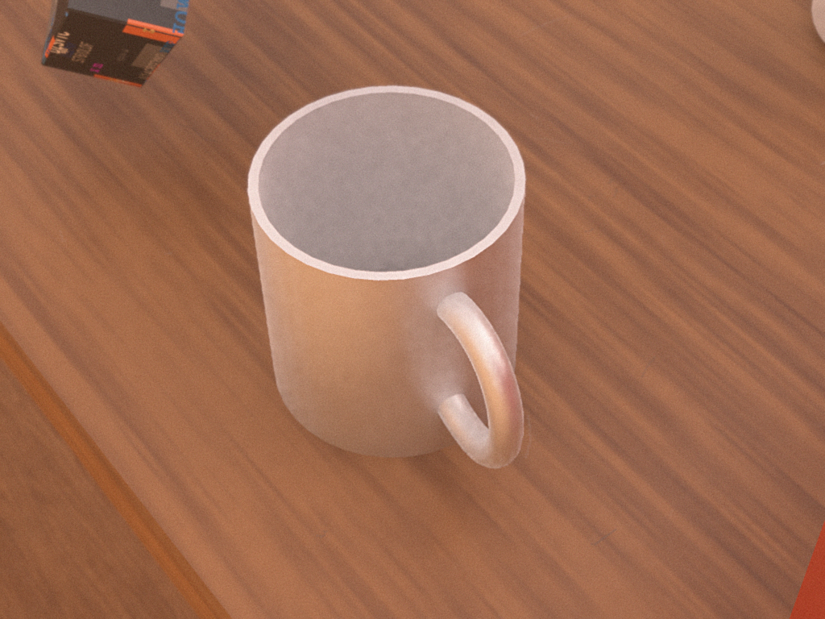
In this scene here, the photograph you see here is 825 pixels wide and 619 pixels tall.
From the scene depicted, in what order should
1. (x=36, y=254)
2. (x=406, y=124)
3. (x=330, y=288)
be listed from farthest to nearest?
(x=36, y=254) → (x=406, y=124) → (x=330, y=288)

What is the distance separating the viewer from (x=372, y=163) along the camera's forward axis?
1.545 ft

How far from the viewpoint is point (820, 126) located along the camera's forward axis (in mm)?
559

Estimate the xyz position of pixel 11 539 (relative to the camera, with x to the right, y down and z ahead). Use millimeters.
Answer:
(-345, 198, 1249)

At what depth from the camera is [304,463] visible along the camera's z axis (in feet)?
1.513

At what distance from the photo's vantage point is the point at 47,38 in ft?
1.775

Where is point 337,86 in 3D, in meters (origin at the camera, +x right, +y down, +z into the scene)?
(-0.030, -0.089, 0.580)

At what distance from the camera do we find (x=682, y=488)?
0.452 meters

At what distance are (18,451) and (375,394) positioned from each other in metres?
0.943

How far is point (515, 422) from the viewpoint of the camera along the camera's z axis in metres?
0.402

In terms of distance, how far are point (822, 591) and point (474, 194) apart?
215mm

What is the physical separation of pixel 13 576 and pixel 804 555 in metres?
0.923

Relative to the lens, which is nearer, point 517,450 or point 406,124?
point 517,450

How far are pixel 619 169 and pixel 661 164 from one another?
16 millimetres

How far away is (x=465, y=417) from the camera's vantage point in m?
0.441

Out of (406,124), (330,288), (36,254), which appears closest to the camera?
(330,288)

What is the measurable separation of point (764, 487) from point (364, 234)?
15.6cm

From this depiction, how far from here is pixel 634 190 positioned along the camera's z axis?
53.8 cm

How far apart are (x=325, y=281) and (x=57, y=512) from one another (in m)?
0.927

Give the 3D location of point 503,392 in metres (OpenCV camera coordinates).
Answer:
(0.025, 0.023, 0.397)

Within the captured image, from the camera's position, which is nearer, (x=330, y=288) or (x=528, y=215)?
(x=330, y=288)

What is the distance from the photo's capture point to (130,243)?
1.724ft
